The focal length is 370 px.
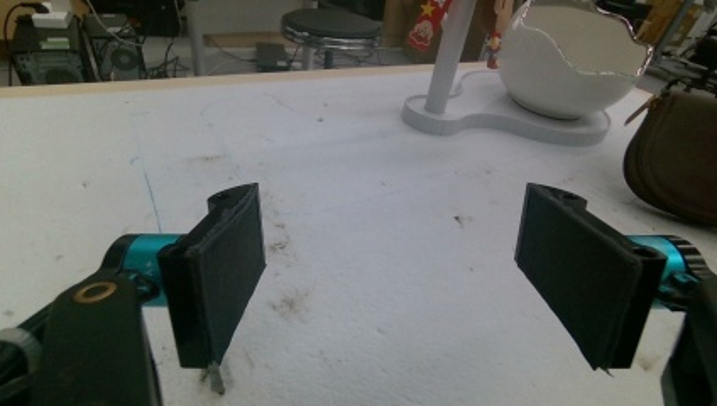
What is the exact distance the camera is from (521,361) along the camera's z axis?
0.553ft

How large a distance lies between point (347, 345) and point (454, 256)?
0.288 ft

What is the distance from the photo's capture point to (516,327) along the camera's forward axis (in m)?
0.18

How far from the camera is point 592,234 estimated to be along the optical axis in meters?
0.08

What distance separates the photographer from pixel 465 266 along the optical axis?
0.21m

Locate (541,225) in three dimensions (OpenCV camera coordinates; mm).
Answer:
(47, 6, 95)

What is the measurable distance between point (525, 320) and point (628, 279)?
134 mm

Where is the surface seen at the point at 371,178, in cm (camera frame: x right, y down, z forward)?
(0.9, -1.8, 26.9)

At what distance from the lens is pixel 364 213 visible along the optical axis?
9.29 inches

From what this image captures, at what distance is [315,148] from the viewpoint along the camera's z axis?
29.1 cm

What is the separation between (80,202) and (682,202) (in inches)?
15.95

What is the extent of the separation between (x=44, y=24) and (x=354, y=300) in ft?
5.28

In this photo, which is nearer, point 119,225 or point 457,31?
point 119,225

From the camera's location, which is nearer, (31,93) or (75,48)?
(31,93)

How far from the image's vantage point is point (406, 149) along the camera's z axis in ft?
1.02

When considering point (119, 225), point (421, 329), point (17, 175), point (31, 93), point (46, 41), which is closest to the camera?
point (421, 329)

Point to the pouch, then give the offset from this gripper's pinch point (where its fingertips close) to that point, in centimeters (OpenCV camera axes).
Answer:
[675, 159], offset (22.4, -3.9, 15.5)

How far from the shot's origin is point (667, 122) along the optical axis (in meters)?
0.27
